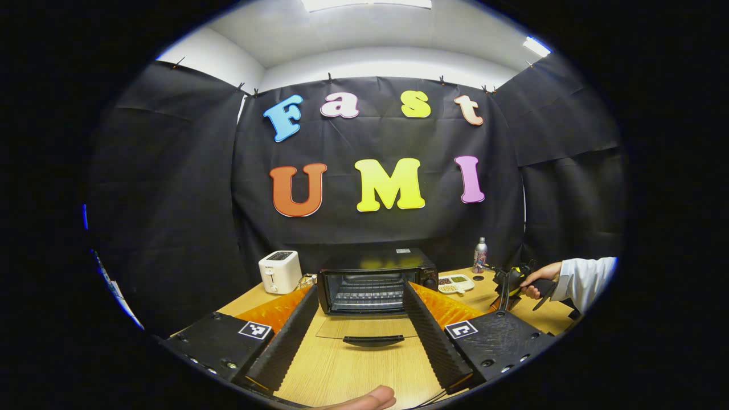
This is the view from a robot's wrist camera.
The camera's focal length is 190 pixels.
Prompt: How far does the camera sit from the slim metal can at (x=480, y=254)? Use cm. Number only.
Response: 60.1

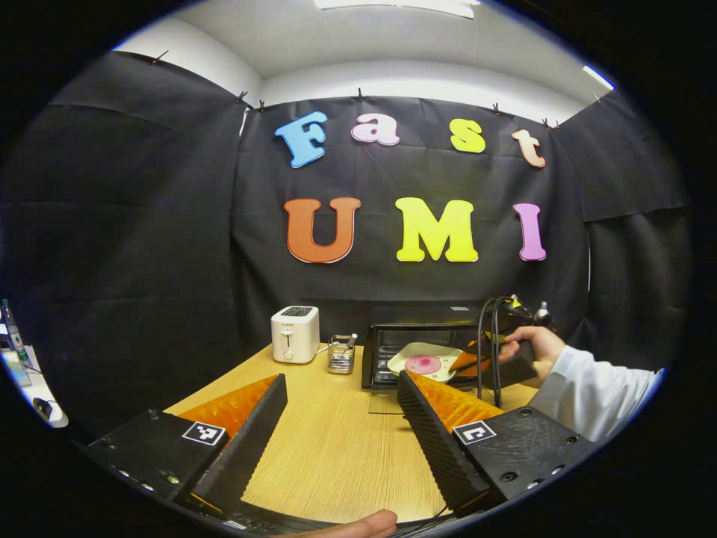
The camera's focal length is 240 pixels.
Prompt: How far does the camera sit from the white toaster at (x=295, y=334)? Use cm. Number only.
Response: 60.0

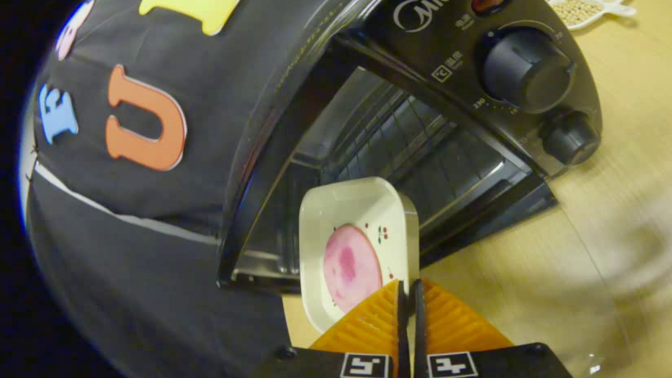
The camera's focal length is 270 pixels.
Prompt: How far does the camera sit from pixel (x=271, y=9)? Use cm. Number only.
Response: 34.3

